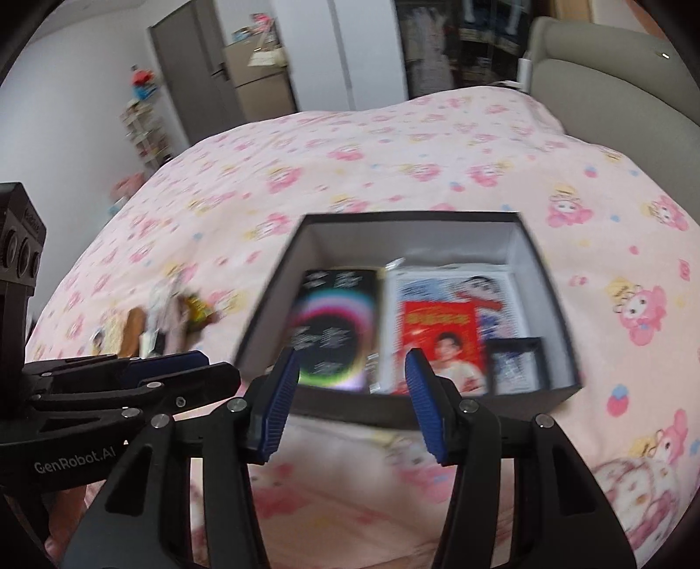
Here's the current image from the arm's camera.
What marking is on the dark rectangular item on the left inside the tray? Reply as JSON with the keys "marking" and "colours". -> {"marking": "glowing ring", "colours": "rainbow"}
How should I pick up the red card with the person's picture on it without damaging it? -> Grip it lightly by its edges so that it doesn't bend or crease.
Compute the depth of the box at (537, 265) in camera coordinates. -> 25 centimeters
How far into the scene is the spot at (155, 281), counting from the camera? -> 48 centimeters
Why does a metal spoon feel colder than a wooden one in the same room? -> Metal conducts heat away from your hand faster than wood does, so it feels colder even at the same temperature.
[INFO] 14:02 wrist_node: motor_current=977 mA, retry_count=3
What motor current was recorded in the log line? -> The recorded motor current was 977 mA.
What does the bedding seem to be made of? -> It looks like soft woven fabric, perhaps cotton.
